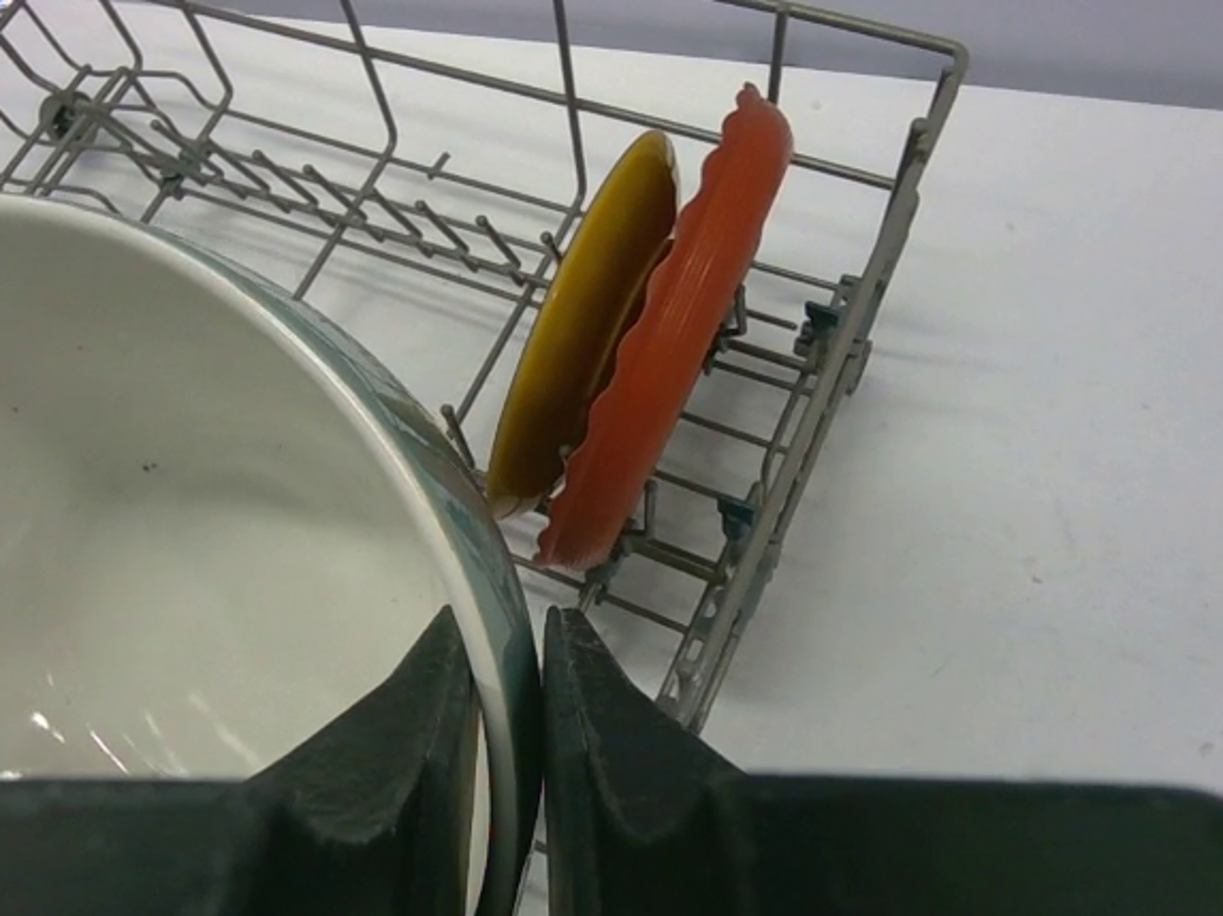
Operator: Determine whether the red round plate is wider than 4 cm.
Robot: No
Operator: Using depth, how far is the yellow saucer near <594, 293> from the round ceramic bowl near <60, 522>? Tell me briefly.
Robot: roughly 16.4 cm
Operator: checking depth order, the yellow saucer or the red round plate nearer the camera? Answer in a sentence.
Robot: The nearer one is the red round plate.
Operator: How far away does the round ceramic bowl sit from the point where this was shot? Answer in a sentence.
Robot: It's roughly 17.9 cm from the lens.
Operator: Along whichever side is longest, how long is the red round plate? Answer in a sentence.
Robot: I'd put the red round plate at 14.5 cm.
